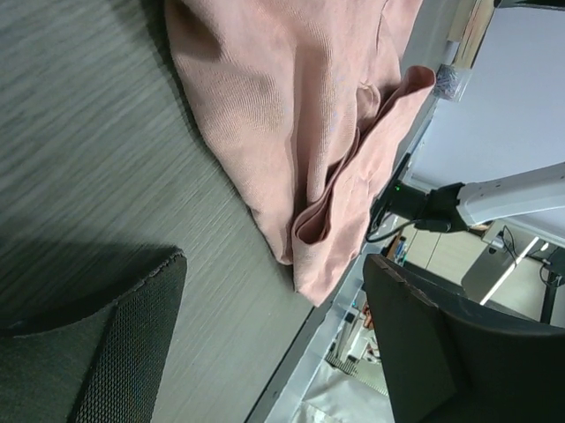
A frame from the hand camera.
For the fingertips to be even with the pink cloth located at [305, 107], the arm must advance 6.2cm.
